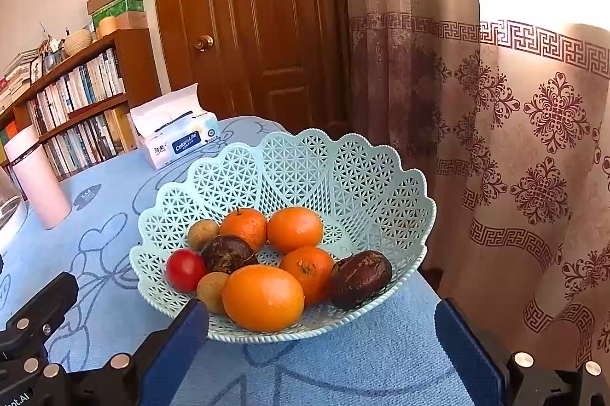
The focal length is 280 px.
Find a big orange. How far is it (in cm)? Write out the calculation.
Pixel: (263, 297)
Edges: (221, 298), (305, 298)
Size in pixels = 305 - 221 = 84 px
Real size ≈ 4.4 cm
Depth = focal length · real size / size in pixels = 280 · 4.4 / 84 = 14.7 cm
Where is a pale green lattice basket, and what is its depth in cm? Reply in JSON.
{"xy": [349, 178], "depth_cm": 25.3}
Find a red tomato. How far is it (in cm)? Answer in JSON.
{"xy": [185, 270], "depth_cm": 16.2}
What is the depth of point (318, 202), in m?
0.26
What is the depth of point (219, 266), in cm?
17.7
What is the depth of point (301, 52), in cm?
99.2
